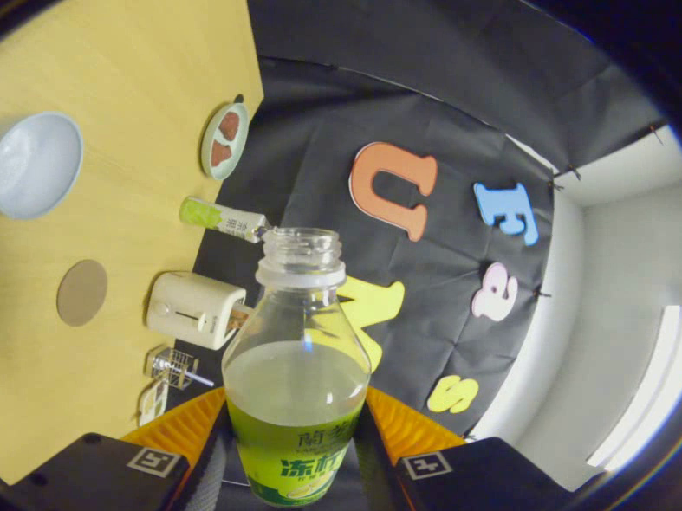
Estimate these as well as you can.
> Estimate the camera's range to the small plate at <224, 139>.
around 61.0 centimetres
> Between the round brown coaster at <82, 292> and the white toaster at <193, 308>, what's closest to the camera?
the round brown coaster
> Could you estimate how far the green-and-white tube at <222, 218> is from the camera?
around 50.7 centimetres
> Pixel <182, 148> vs pixel <315, 377>: how much deeper into the scene is the first?
around 37.2 centimetres
> Check if pixel <413, 417> is closer to camera than pixel <355, 326>. Reply YES or NO.
YES
> What is the true 3D distance from the round brown coaster at <82, 292> to the white toaster at <193, 308>?
around 23.9 centimetres
